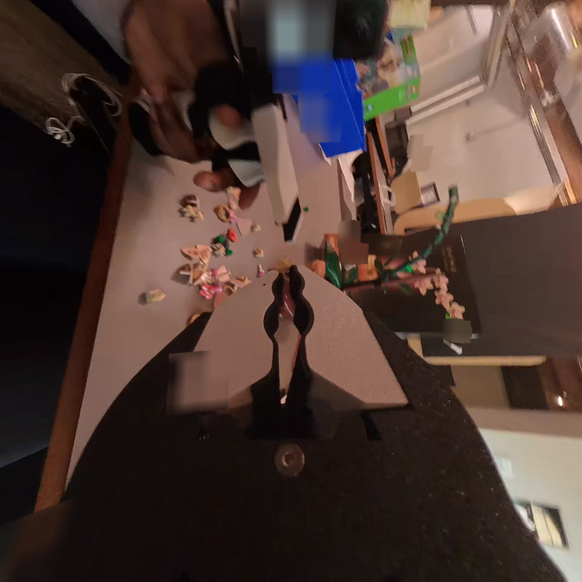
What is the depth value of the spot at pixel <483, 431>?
roughly 365.4 centimetres

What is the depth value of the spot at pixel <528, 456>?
roughly 336.4 centimetres

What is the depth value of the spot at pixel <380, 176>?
roughly 229.4 centimetres

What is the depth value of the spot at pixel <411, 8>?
roughly 82.2 centimetres

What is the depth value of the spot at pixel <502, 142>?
roughly 432.6 centimetres

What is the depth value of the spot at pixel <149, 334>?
roughly 18.4 centimetres

